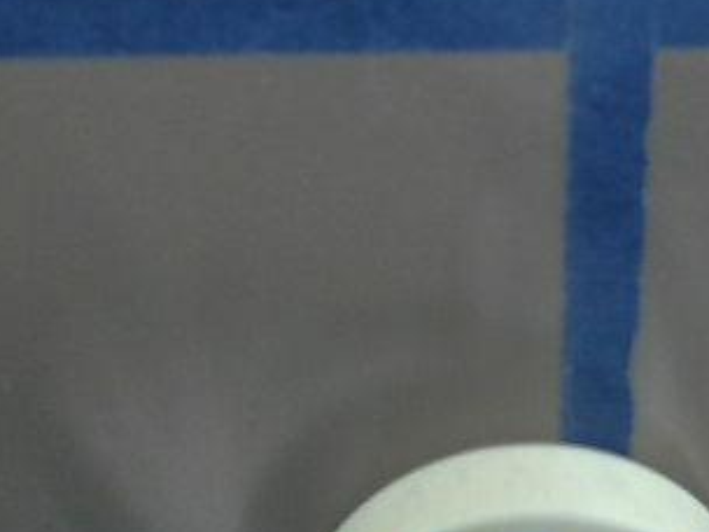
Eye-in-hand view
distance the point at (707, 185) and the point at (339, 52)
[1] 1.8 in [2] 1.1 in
1
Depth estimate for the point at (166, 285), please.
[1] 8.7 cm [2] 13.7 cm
2
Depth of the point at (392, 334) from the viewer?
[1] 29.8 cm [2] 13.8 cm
2
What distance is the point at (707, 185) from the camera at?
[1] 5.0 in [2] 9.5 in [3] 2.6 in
1
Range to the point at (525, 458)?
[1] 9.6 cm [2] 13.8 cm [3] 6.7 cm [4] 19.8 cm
2
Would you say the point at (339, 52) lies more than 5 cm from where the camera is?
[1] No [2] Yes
2
